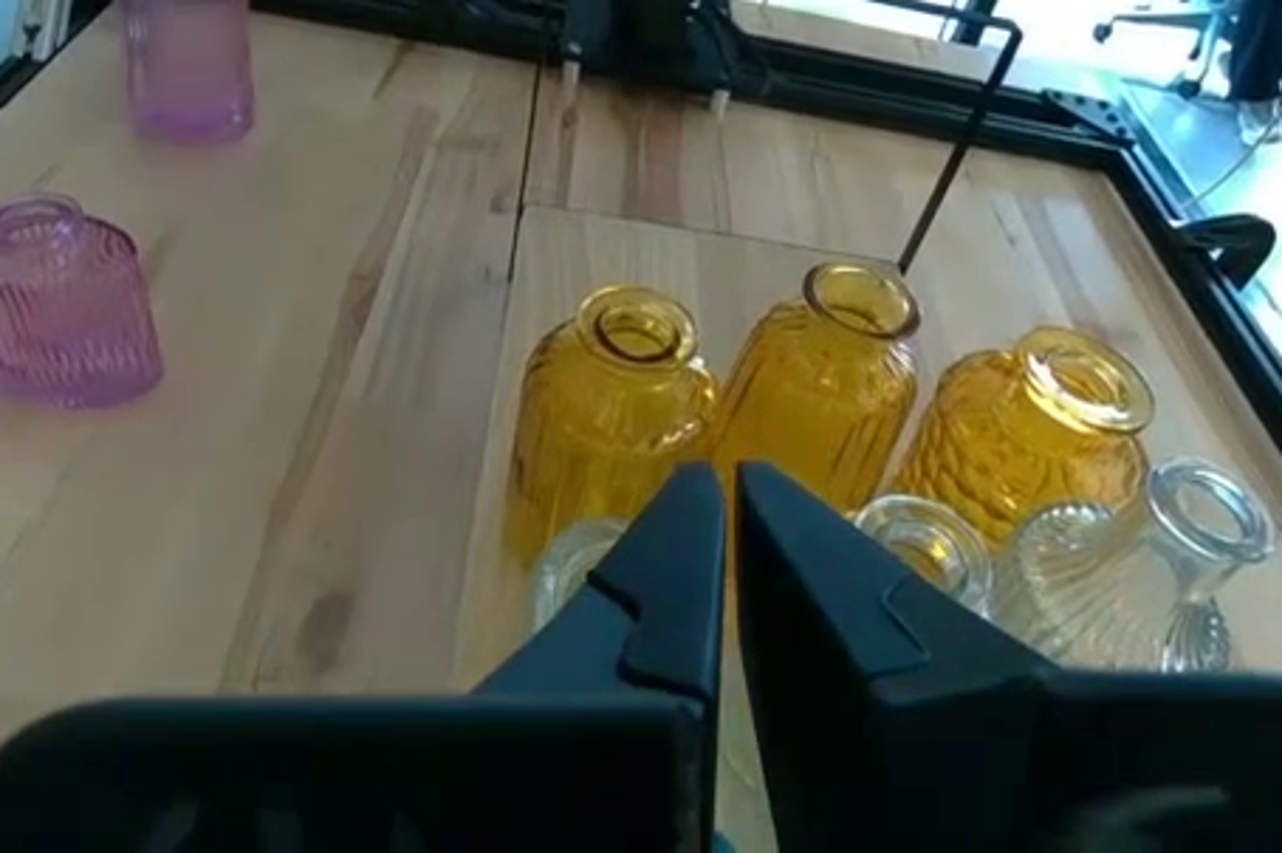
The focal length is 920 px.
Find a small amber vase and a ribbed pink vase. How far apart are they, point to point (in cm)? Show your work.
Small amber vase: pixel (616, 388), depth ≈ 26.1 cm
Ribbed pink vase: pixel (40, 264), depth ≈ 33.6 cm
Difference across the image ≈ 21.8 cm
Depth difference = 33.6 - 26.1 = 7.5 cm
Straight-line distance = √(difference across the image² + depth difference²) = √(21.8² + 7.5²) = 23.1 cm
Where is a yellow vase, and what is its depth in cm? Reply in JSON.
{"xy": [820, 399], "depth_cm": 27.4}
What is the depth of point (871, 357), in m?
0.272
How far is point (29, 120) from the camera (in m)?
0.503
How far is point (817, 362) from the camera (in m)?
0.275
